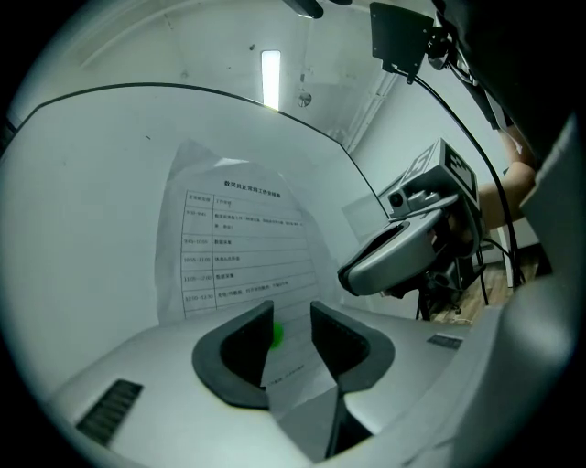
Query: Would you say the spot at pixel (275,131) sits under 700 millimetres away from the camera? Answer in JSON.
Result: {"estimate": true}
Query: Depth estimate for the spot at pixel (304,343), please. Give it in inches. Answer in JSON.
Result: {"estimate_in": 5.1}
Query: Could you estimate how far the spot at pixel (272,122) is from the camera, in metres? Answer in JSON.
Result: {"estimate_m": 0.307}
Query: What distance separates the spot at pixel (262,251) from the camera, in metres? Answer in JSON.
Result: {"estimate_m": 0.147}
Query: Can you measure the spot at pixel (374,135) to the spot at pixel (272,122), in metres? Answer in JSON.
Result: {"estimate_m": 2.956}
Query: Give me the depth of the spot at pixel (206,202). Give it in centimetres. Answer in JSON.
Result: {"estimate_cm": 12.6}
